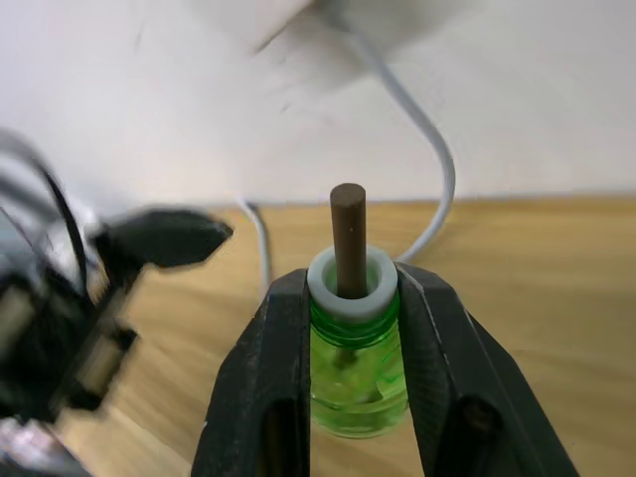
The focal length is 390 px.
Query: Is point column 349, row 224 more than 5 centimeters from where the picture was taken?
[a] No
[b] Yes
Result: b
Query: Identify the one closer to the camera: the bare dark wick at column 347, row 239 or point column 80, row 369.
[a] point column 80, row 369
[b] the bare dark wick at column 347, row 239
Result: b
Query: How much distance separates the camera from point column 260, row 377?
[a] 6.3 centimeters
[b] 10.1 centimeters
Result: a
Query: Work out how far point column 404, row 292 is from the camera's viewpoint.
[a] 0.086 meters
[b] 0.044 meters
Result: a
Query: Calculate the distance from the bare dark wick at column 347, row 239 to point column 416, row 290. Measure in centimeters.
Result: 1.8 centimeters.
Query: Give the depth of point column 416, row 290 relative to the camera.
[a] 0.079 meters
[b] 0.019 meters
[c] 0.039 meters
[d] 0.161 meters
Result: a
